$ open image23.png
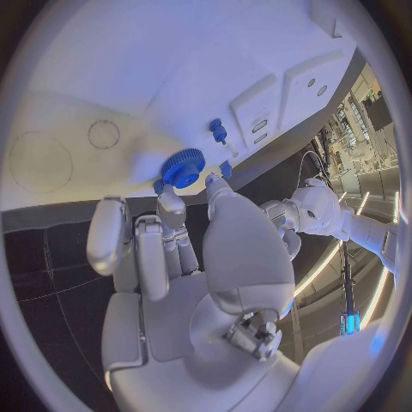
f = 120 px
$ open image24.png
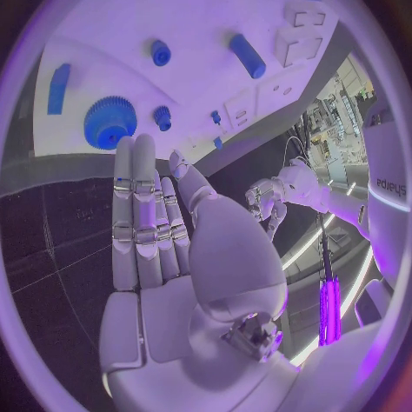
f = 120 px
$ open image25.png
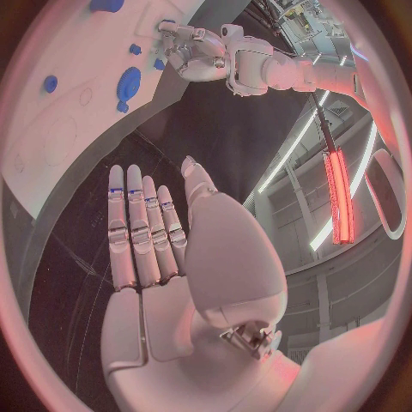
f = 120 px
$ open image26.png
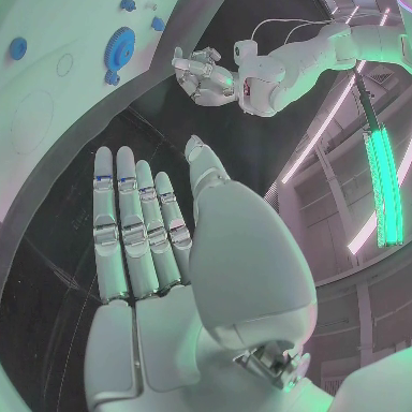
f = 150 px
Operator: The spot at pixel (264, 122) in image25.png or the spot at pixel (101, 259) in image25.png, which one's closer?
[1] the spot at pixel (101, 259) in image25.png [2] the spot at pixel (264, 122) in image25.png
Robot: [1] the spot at pixel (101, 259) in image25.png
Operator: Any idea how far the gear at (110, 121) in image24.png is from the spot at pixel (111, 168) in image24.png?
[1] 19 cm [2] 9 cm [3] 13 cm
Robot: [3] 13 cm
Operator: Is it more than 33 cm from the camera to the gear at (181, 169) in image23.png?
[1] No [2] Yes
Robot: [1] No
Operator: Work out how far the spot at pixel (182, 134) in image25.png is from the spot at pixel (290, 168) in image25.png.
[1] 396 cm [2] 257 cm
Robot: [2] 257 cm
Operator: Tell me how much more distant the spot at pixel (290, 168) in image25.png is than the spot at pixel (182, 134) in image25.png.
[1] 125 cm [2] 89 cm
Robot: [1] 125 cm
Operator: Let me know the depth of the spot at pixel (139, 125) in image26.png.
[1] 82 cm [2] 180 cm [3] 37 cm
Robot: [1] 82 cm
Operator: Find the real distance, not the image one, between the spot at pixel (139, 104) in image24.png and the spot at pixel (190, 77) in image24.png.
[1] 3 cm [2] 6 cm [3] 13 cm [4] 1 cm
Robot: [2] 6 cm
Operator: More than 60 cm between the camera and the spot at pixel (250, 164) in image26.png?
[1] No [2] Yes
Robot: [2] Yes
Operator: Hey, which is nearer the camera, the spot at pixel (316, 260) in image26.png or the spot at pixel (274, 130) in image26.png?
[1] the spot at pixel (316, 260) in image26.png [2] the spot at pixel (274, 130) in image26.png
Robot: [2] the spot at pixel (274, 130) in image26.png
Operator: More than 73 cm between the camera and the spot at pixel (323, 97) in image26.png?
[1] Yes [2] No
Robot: [1] Yes
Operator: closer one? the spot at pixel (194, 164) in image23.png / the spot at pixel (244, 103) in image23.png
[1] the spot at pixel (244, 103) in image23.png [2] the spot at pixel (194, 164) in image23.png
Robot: [1] the spot at pixel (244, 103) in image23.png
